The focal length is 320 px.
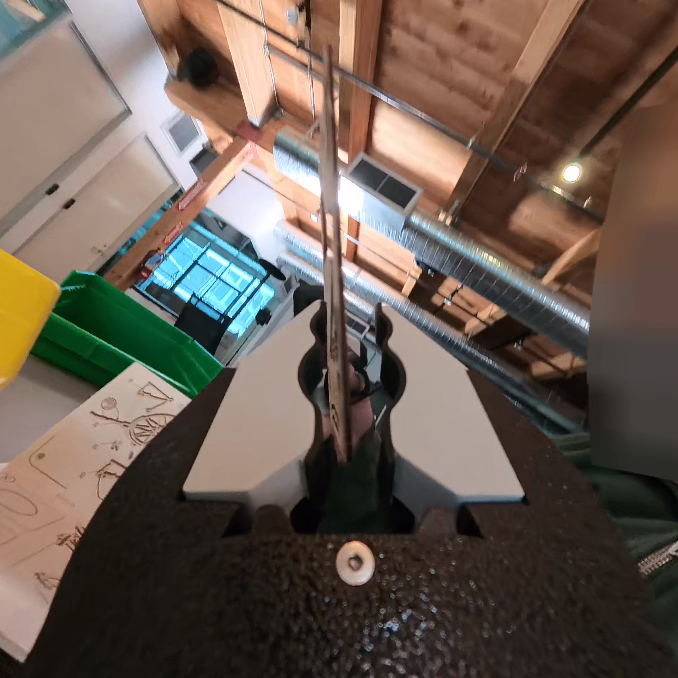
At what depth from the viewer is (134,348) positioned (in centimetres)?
66.0

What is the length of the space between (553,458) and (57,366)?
49.8 centimetres

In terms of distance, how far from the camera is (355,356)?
26.0 cm

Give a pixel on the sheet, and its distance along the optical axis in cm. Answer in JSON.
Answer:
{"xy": [332, 244], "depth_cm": 13.6}

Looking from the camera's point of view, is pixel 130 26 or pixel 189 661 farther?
pixel 130 26

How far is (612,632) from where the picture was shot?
4.4cm

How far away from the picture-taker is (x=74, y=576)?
5.3 centimetres

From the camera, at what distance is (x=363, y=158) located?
2945 mm

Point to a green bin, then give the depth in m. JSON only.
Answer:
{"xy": [123, 327], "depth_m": 0.645}

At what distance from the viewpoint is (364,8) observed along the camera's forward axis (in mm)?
2203

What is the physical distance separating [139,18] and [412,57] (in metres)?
2.989

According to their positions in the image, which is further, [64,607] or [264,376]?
[264,376]

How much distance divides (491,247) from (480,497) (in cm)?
413.8

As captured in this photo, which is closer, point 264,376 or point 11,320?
point 264,376

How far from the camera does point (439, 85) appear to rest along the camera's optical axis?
257.9cm

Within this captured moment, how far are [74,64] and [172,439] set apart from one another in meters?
4.869

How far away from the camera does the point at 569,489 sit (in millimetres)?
62

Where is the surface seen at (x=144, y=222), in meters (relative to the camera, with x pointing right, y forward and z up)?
(-2.899, 5.015, 1.758)

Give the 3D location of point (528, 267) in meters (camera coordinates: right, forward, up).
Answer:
(2.175, 3.604, 0.810)
